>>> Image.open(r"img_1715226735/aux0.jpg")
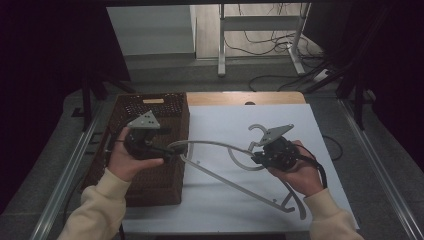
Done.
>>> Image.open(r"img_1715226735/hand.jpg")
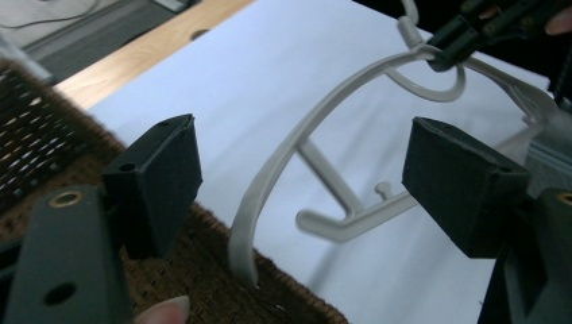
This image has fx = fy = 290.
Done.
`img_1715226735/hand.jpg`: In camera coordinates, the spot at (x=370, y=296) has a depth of 0.276 meters.
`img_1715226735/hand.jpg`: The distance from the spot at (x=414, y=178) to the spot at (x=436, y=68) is 0.194 meters.
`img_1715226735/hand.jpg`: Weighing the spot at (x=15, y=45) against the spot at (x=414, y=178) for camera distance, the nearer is the spot at (x=414, y=178).
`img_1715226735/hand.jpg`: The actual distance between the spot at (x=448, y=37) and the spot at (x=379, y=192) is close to 0.172 meters.
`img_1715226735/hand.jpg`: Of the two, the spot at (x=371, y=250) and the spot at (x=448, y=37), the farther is the spot at (x=371, y=250).
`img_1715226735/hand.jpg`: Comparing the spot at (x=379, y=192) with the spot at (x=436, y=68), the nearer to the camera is the spot at (x=436, y=68).
